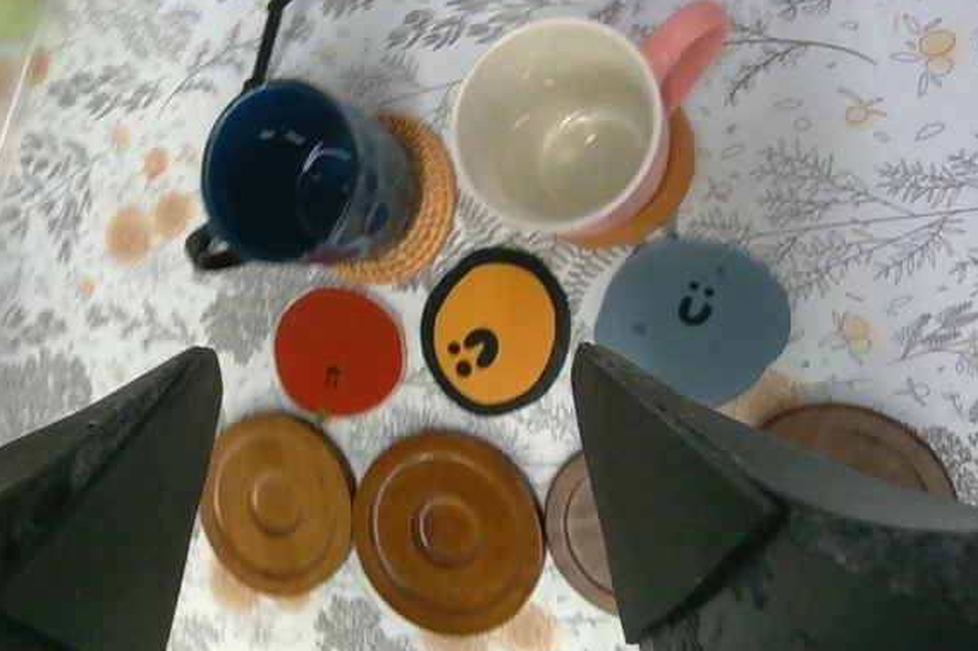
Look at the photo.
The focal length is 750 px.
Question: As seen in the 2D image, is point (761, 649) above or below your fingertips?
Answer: below

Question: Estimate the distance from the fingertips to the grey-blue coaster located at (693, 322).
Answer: 0.26 m

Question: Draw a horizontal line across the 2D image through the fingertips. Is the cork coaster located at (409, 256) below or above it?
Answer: above

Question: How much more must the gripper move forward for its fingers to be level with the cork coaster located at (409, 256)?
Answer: 0.19 m

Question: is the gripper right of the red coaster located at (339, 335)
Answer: yep

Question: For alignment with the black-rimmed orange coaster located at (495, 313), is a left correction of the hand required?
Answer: nope

